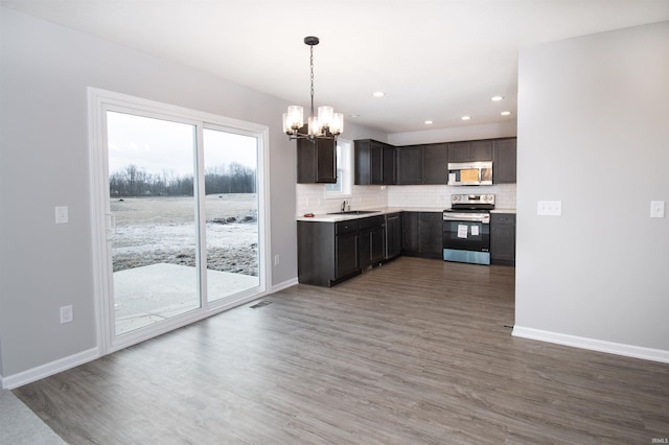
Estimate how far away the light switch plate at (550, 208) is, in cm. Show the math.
Endpoints: (536, 208), (561, 208)
Real size ≈ 21.6 cm
Size in the image = 561 − 536 = 25 px
Focal length ≈ 370 px
Depth = focal length × real size ÷ size in the image = 370 × 21.6 ÷ 25 = 319.7 cm
